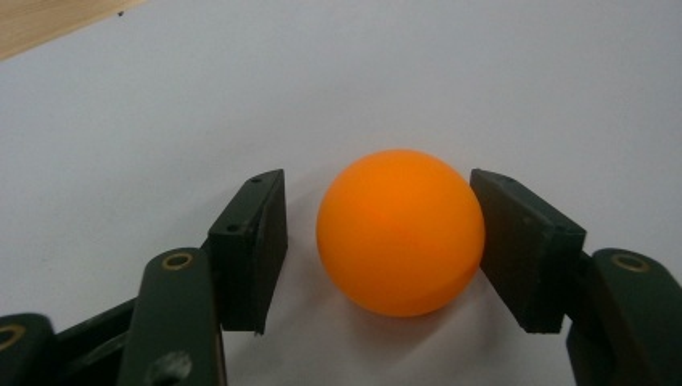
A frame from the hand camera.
Q1. need width of the orange ball
A1. The physical width of the orange ball comes out to 37mm.

